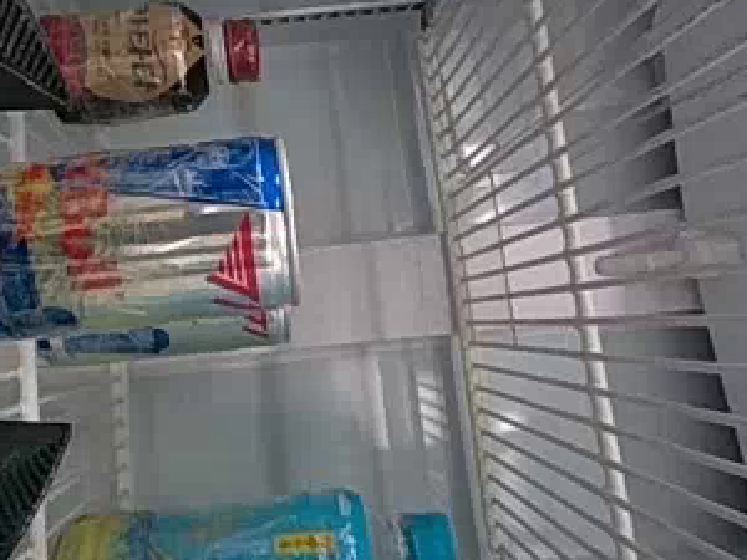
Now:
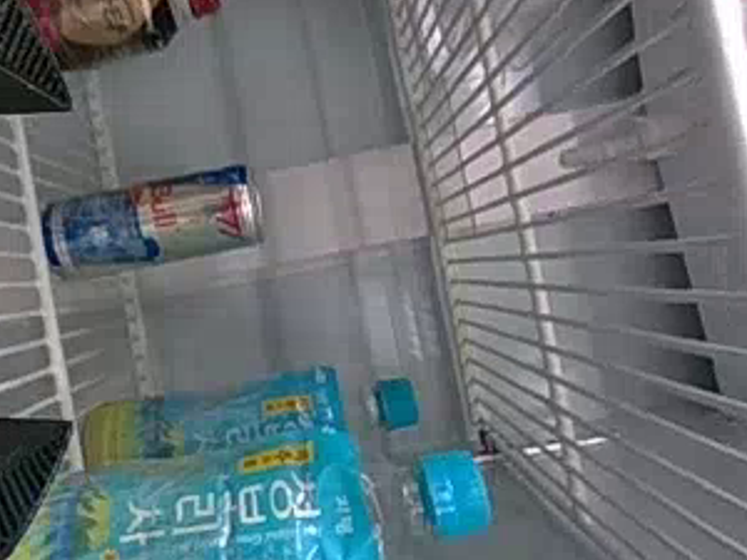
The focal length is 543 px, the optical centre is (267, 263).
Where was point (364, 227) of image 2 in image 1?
[382, 320]
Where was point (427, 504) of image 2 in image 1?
out of view
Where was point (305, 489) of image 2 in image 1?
out of view
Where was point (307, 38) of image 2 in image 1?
[335, 114]
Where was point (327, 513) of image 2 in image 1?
out of view
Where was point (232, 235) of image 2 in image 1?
[257, 332]
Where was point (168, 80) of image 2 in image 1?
[183, 142]
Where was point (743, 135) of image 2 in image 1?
out of view
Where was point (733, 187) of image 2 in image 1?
out of view
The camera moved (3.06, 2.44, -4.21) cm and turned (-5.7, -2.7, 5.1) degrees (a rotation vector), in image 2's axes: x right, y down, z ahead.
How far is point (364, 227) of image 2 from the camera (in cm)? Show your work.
In image 1: (382, 320)
Lens distortion: small
With the camera's turn undone = (382, 320) rotated by (5.7, 2.7, -5.1) degrees = (411, 255)
Shift in x = 411 − 364 = 47 px
Pixels from centre = 411 − 267 = 144 px
Depth = (focal length × move right − pixels from centre × move ahead) / shift = (543 × 3.06 − 144 × (-4.21)) / 47 = (1661.58 − (-606.24)) / 47 = 2267.82 / 47 = 48.3 cm
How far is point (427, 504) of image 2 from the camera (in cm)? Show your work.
In image 1: out of view, so can't triangulate
Estimated depth ≈ 21.0 cm
